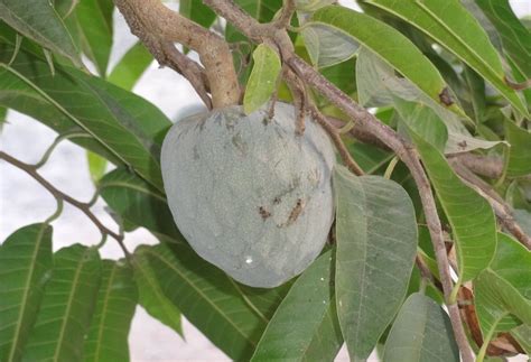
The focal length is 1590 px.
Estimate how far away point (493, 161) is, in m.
1.199
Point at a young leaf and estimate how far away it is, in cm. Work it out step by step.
Location: (457, 206)
Opposite edges: (406, 103), (486, 265)
Size in pixels = √((486 − 406)² + (265 − 103)²) = 181 px
True size ≈ 9.7 cm
Depth = focal length × true size / size in pixels = 1590 × 9.7 / 181 = 85.2 cm
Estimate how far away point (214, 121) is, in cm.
87.0
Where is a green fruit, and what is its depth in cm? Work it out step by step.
Location: (251, 191)
Opposite edges: (191, 117), (307, 265)
Size in pixels = √((307 − 191)² + (265 − 117)²) = 188 px
True size ≈ 10.1 cm
Depth = focal length × true size / size in pixels = 1590 × 10.1 / 188 = 85.4 cm
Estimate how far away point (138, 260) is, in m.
1.210
